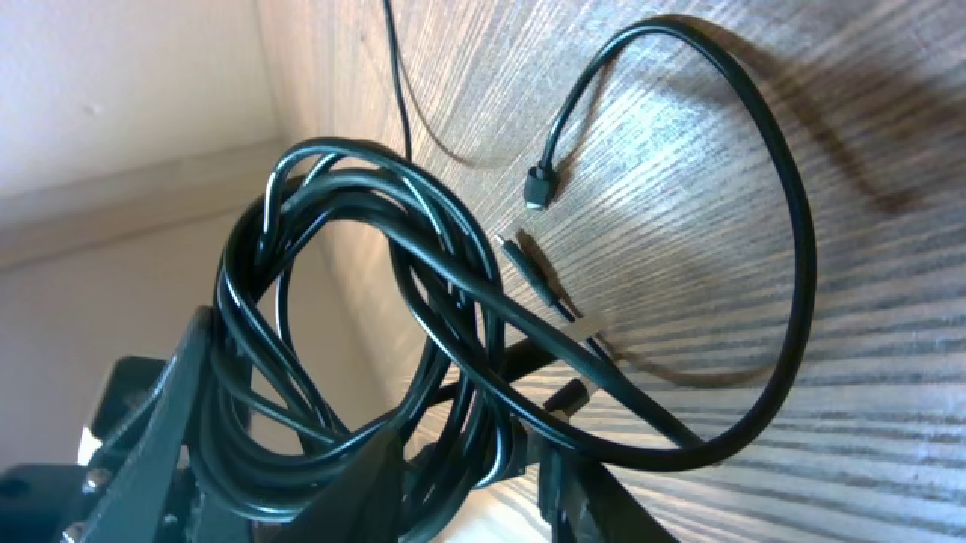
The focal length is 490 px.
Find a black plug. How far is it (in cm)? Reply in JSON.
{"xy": [541, 175], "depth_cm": 18.1}
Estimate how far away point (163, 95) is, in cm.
69.2
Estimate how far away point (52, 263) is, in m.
0.760
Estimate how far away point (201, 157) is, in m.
0.856
